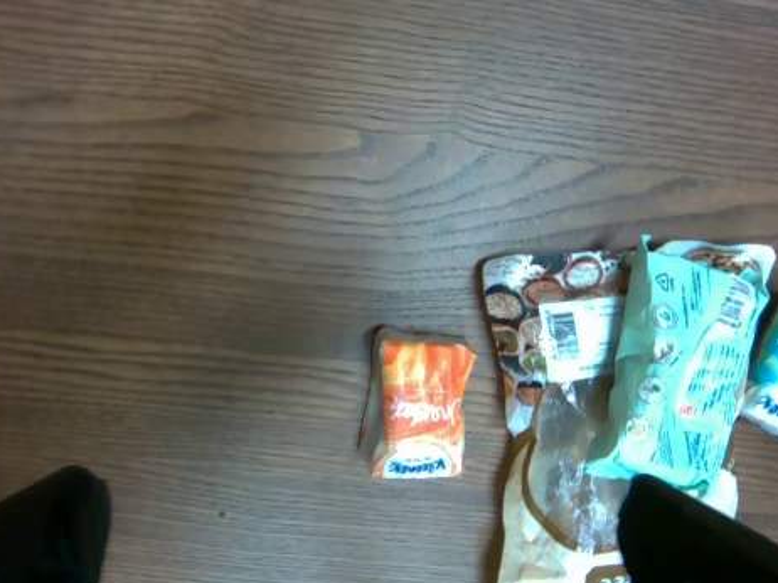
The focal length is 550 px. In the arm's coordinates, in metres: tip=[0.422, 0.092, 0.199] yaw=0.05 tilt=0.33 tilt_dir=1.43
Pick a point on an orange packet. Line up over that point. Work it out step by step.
Orange packet: pixel (411, 447)
Spot straight below the gripper: (332, 318)
Gap right in the image ≈ 0.040 m
Gap up in the image ≈ -0.061 m
Image right, in the arm's axes = (cos(yaw), sin(yaw)) = (cos(0.05), sin(0.05)) = (0.999, 0.050)
Image up, in the arm's axes = (-sin(yaw), cos(yaw)) = (-0.050, 0.999)
Move = gap right * image right + gap up * image up = 0.040 * (0.999, 0.050) + (-0.061) * (-0.050, 0.999) = (0.043, -0.059) m
New position = tip + move = (0.422, 0.092) + (0.043, -0.059) = (0.465, 0.033) m
Length of the move = sqrt(0.043^2 + (-0.059)^2) = 0.073 m
Already lined up (within 0.02 m)? 0.073 >= 0.02, so no
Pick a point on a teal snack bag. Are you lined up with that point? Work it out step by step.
Teal snack bag: pixel (699, 294)
Spot straight below the gripper: (332, 318)
Gap right in the image ≈ 0.176 m
Gap up in the image ≈ 0.019 m
Image right, in the arm's axes = (cos(yaw), sin(yaw)) = (cos(0.05), sin(0.05)) = (0.999, 0.050)
Image up, in the arm's axes = (-sin(yaw), cos(yaw)) = (-0.050, 0.999)
Move = gap right * image right + gap up * image up = 0.176 * (0.999, 0.050) + 0.019 * (-0.050, 0.999) = (0.175, 0.028) m
New position = tip + move = (0.422, 0.092) + (0.175, 0.028) = (0.597, 0.120) m
Length of the move = sqrt(0.175^2 + 0.028^2) = 0.177 m
Lined up (within 0.02 m)? 0.177 >= 0.02, so no
